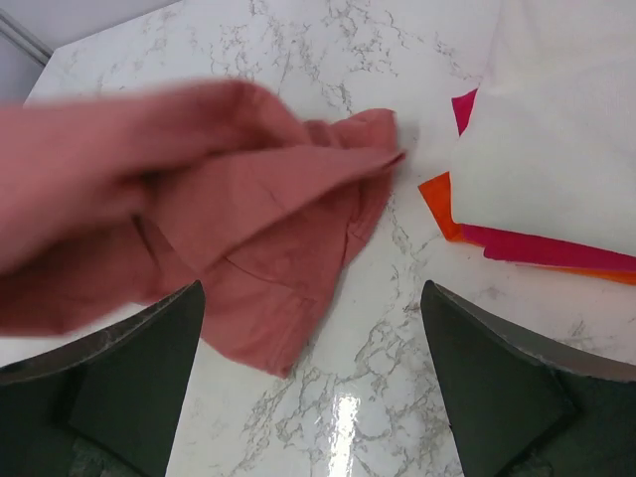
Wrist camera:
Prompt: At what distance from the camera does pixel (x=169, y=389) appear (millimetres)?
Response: 115 millimetres.

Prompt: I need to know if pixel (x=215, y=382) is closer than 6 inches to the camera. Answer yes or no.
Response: No.

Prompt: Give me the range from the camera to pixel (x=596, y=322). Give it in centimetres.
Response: 21.3 centimetres.

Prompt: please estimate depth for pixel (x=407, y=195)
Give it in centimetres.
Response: 29.6 centimetres.

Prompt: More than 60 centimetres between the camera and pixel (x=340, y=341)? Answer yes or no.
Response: No.

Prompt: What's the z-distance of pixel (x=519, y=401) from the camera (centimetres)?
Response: 8.0 centimetres.

